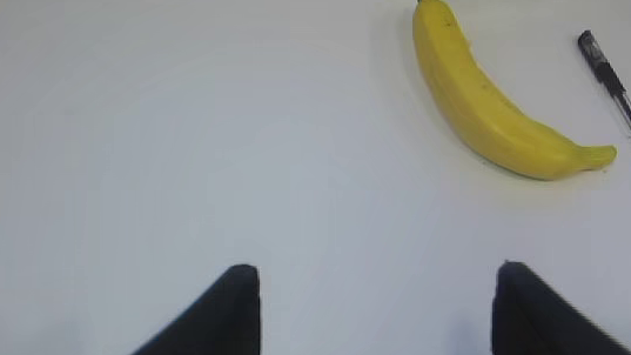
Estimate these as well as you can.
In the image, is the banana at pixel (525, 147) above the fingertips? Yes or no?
Yes.
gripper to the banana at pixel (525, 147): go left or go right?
Right.
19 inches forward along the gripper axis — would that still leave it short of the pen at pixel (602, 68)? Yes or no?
No.
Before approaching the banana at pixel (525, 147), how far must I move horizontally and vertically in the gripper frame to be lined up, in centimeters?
Right: 9.9 centimeters, then down: 5.8 centimeters.
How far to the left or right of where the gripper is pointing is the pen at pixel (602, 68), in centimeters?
Right: 18.2 centimeters.
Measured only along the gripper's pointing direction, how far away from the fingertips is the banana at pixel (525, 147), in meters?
0.249 meters.
